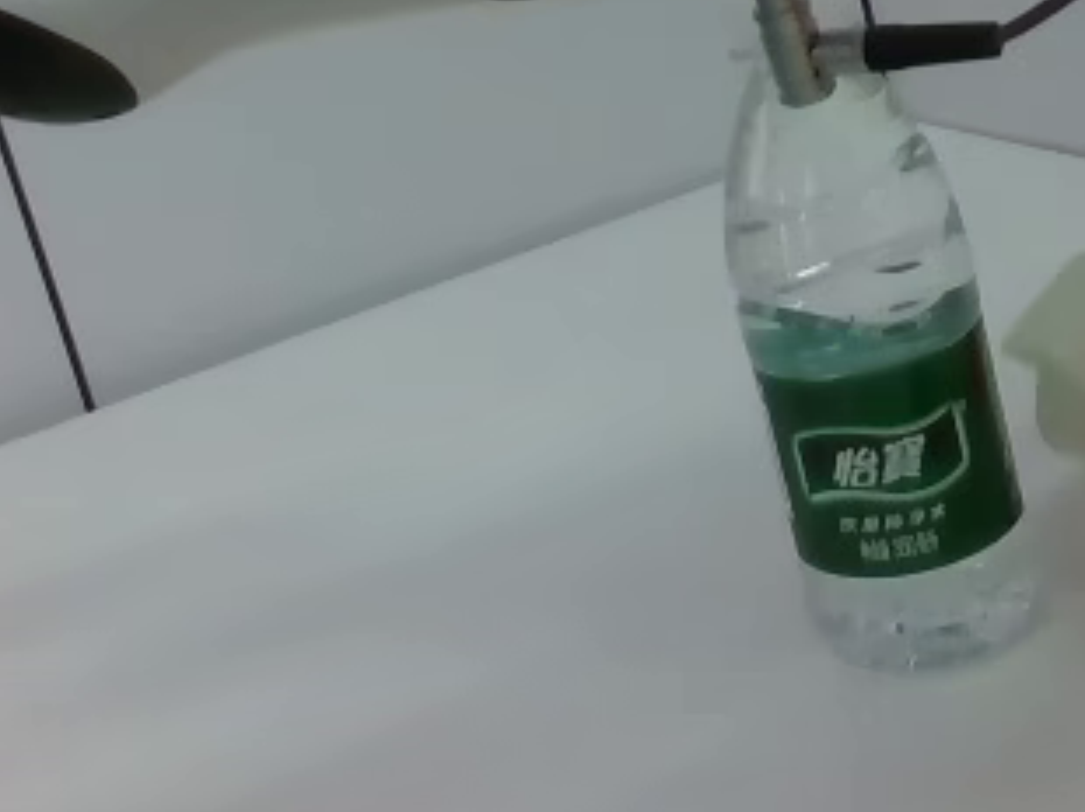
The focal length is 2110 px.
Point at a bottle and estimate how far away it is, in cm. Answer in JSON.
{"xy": [848, 246], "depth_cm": 49.9}
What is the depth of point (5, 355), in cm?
90.2
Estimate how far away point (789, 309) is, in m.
0.506
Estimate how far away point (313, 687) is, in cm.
60.5
